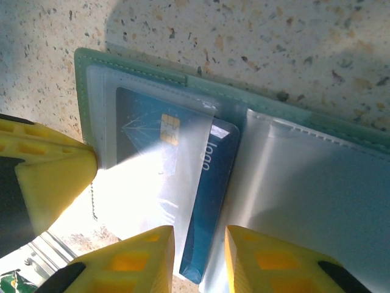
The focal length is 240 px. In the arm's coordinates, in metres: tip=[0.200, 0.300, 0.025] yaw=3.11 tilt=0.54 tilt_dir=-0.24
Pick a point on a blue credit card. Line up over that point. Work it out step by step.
Blue credit card: at (214, 183)
Spot straight below the gripper: (210, 225)
Error right in the image ≈ 0.001 m
Error up in the image ≈ 0.020 m
Image right, in the arm's axes = (cos(yaw), sin(yaw)) = (cos(3.11), sin(3.11)) = (-1.000, 0.032)
Image up, in the arm's axes = (-sin(yaw), cos(yaw)) = (-0.032, -1.000)
Move = error right × image right + error up × image up = 0.001 × (-1.000, 0.032) + 0.020 × (-0.032, -1.000) = (-0.002, -0.020) m
Target = tip + move = (0.200, 0.300) + (-0.002, -0.020) = (0.198, 0.280) m
Distance to move = √((-0.002)² + (-0.020)²) = 0.02010 m
Lined up to begin with (within 0.02 m)? 0.02010 ≥ 0.02, so no
